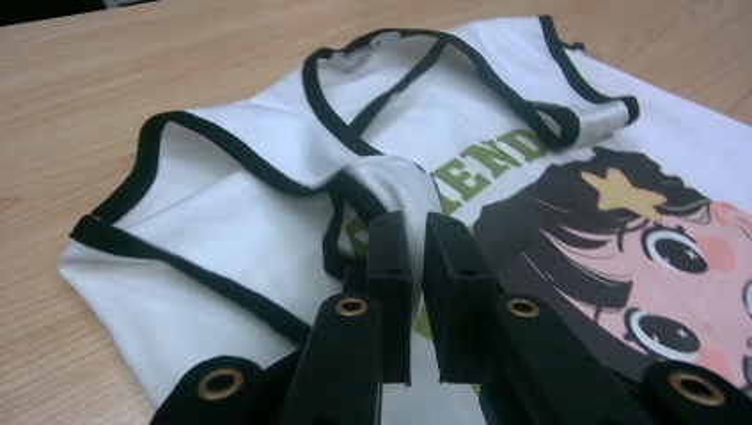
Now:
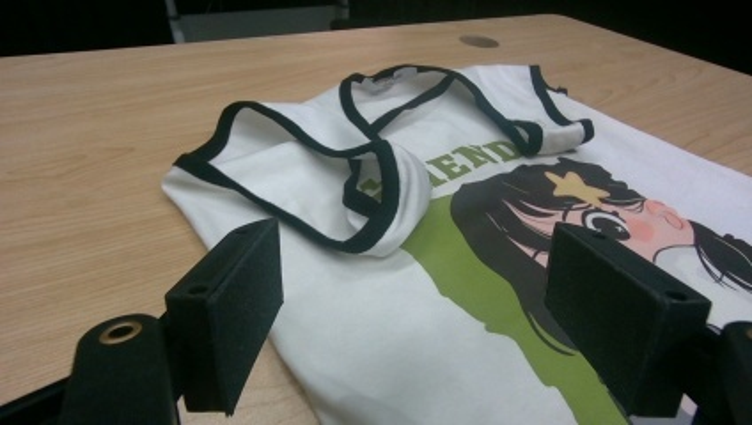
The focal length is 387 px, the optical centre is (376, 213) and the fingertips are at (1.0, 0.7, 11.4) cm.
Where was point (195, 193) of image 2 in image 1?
[111, 274]
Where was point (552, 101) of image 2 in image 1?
[574, 66]
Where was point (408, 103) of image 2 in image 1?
[397, 86]
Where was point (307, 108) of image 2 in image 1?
[260, 110]
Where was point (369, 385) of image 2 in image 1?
out of view
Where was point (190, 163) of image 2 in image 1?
[94, 234]
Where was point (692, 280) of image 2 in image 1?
out of view
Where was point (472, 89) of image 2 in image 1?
[472, 56]
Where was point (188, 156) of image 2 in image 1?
[91, 221]
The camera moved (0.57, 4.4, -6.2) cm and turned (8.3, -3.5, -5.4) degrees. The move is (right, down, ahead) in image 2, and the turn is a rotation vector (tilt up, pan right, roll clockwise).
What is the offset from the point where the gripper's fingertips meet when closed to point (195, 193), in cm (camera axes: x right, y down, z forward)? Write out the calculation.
In image 1: (111, 274)
Lens distortion: small
Corrected for the turn = (111, 274) rotated by (-8.3, 3.5, 5.4) degrees = (130, 305)
Parallax in y = 305 - 193 = 112 px
Pixels from centre = 305 - 213 = 92 px
Depth = (focal length × move down - pixels from centre × move ahead) / parallax = (387 × 4.4 - 92 × (-6.2)) / 112 = (1702.8 - (-570.4)) / 112 = 2273.2 / 112 = 20.3 cm
Right of the camera = (x - centre x) × depth / focal length = (195 - 376) × 20.3 / 387 = -9.5 cm
Down from the camera = (y - centre y) × depth / focal length = (193 - 213) × 20.3 / 387 = -1.0 cm
From the fingertips = (right, down, depth) - fingertips = (-9.5, -1.0, 20.3) - (1.0, 0.7, 11.4) = (-10.5, -1.7, 8.9) cm
Between the fingers? no
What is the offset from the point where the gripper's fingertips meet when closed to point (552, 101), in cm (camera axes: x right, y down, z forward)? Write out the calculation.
In image 1: (574, 66)
Lens distortion: small
Corrected for the turn = (574, 66) rotated by (-8.3, 3.5, 5.4) degrees = (607, 143)
Parallax in x = 607 - 552 = 55 px
Pixels from centre = 607 - 376 = 231 px
Depth = (focal length × move right - pixels from centre × move ahead) / parallax = (387 × 0.57 - 231 × (-6.2)) / 55 = (220.59 - (-1432.2)) / 55 = 1652.79 / 55 = 30.1 cm
Right of the camera ≈ 13.8 cm
Down from the camera ≈ -8.7 cm
From the fingertips = (right, down, depth) - fingertips = (13.8, -8.7, 30.1) - (1.0, 0.7, 11.4) = (12.8, -9.4, 18.7) cm
Between the fingers? no
